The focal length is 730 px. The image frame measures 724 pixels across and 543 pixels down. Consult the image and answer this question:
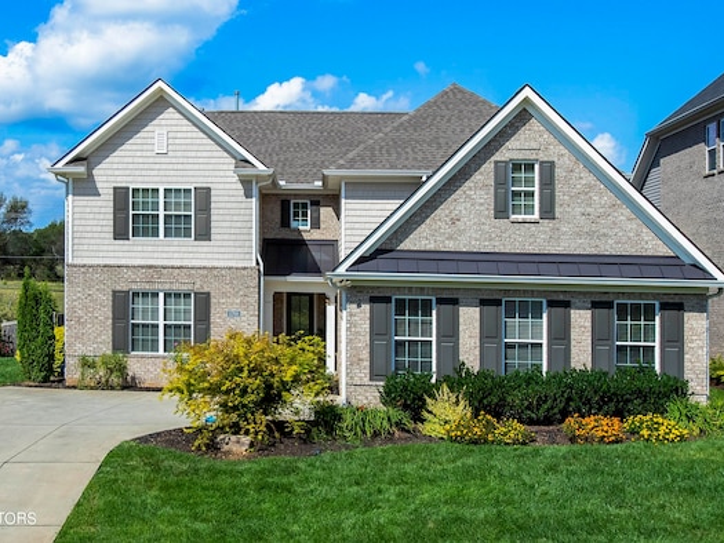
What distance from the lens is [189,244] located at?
61.7 ft

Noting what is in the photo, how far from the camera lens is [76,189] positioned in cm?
1883

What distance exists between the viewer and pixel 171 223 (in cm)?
1889

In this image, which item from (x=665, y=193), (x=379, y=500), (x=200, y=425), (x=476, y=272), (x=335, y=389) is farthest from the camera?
(x=665, y=193)

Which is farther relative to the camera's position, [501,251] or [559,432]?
[501,251]

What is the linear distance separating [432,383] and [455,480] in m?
3.88

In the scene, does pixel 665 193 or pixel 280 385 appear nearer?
pixel 280 385

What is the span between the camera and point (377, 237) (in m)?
15.0

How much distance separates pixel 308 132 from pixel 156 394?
10451mm

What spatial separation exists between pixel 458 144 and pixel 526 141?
202 inches

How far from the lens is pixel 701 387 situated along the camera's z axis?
48.5ft

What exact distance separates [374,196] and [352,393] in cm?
697

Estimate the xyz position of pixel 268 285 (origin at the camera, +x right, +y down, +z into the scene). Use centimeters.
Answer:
(-257, 40, 2007)

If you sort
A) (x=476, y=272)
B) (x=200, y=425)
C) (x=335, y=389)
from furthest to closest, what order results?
(x=335, y=389), (x=476, y=272), (x=200, y=425)

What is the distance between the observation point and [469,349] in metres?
14.8

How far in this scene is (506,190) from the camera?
15437 mm

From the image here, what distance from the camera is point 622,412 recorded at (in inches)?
539

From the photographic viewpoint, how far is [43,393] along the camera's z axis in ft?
57.5

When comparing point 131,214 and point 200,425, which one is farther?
point 131,214

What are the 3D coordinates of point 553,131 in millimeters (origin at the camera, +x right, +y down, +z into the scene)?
(4022, -2938, 15364)

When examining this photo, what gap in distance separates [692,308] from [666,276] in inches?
35.5

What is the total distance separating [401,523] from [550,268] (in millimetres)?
7796

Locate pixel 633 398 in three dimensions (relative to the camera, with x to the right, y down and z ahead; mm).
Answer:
(5052, 2372, 13611)
